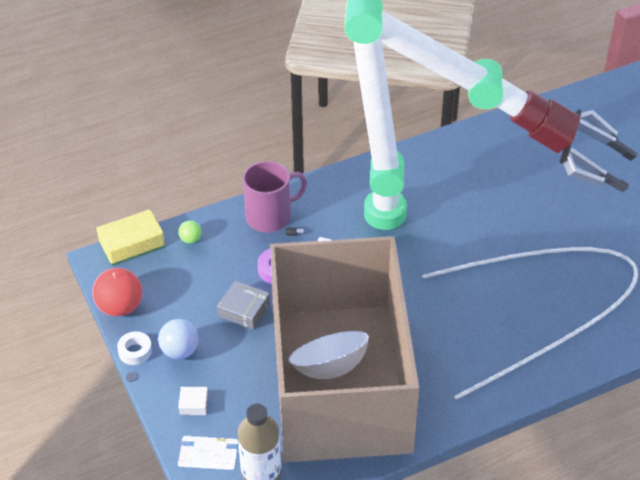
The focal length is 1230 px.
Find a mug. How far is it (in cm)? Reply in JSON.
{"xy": [272, 203], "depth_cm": 215.7}
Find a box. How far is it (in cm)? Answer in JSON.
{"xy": [243, 304], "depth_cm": 205.7}
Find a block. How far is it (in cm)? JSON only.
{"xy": [193, 401], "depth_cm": 193.3}
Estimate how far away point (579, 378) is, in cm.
198.2
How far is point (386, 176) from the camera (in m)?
2.118
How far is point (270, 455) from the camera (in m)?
1.791
